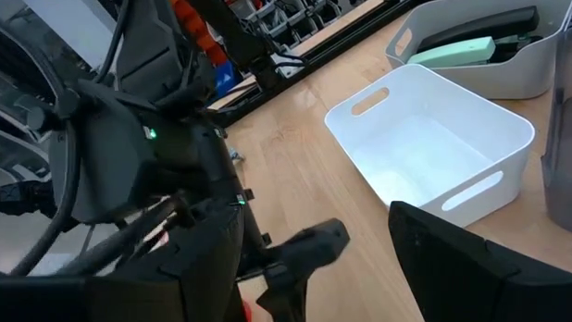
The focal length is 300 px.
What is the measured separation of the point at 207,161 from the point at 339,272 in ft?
0.652

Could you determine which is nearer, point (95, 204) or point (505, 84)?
point (95, 204)

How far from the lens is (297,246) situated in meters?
0.196

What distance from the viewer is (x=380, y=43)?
2.034ft

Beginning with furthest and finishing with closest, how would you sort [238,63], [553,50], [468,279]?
[238,63]
[553,50]
[468,279]

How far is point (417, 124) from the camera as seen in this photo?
414 millimetres

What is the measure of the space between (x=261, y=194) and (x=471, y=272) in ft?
1.403

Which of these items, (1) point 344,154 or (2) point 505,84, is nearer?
(2) point 505,84

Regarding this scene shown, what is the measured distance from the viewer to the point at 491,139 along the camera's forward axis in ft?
1.004

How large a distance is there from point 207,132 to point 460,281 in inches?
8.13

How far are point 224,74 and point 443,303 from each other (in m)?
2.434

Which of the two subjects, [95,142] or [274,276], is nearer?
[95,142]

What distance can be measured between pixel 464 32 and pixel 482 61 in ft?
0.178

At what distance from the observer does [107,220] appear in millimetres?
158

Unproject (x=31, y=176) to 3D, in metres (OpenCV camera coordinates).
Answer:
(-2.564, 0.155, 2.989)

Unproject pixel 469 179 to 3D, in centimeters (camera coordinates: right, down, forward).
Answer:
(14.9, 1.5, 24.2)

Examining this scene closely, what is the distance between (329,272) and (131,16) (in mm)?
321

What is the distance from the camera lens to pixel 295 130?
1.826ft

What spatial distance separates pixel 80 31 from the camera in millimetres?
4203

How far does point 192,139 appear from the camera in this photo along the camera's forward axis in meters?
0.223

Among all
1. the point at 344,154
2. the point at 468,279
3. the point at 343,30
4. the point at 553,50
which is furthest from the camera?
the point at 343,30

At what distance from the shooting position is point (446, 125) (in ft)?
1.256

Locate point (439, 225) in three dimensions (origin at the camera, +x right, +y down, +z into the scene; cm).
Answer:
(4.3, 1.8, 8.3)
